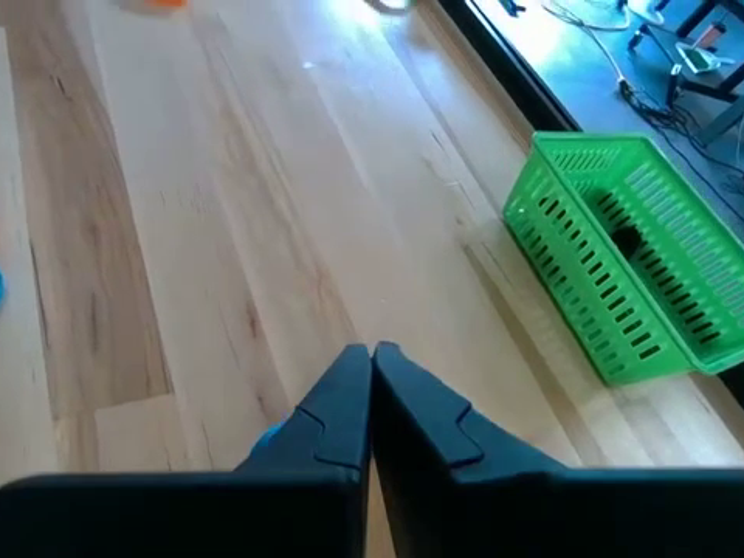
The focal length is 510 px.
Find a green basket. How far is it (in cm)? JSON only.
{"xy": [695, 323], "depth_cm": 31.3}
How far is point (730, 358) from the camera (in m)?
0.23
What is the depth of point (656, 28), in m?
3.07
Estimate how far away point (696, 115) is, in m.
2.71
